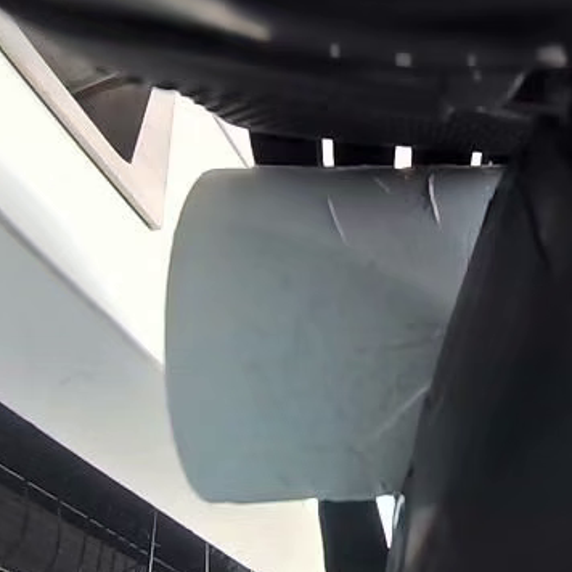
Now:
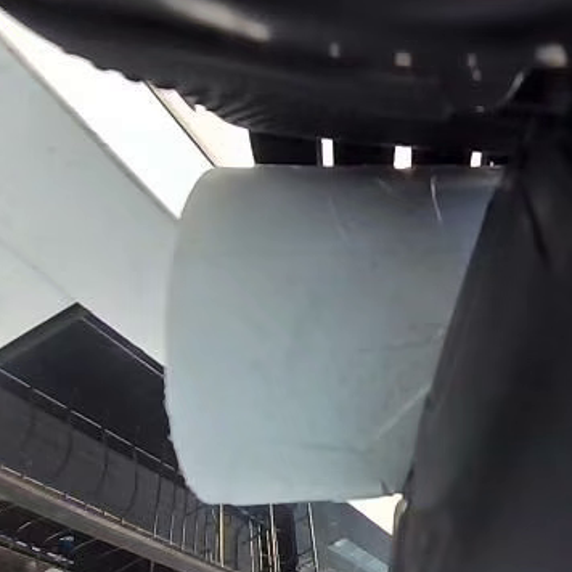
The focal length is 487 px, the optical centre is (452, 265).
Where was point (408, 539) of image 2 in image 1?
on the gripper
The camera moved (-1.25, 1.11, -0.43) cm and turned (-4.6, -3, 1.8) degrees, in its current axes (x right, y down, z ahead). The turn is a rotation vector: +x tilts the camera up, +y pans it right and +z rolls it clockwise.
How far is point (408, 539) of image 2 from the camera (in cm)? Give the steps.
Match in image 1: it moves with the camera, so can't triangulate
Estimated depth ≈ 7.5 cm
